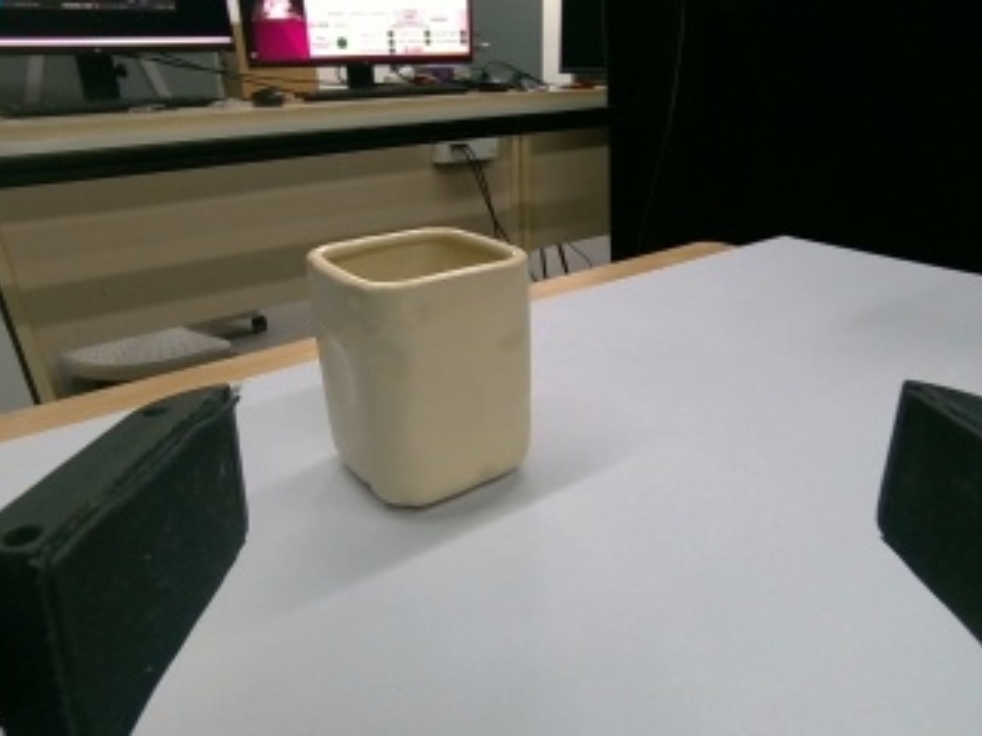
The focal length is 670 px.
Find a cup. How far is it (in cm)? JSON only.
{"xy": [418, 289], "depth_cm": 25.5}
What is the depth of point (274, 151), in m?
1.098
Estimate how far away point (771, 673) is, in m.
0.214
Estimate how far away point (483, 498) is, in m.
0.308
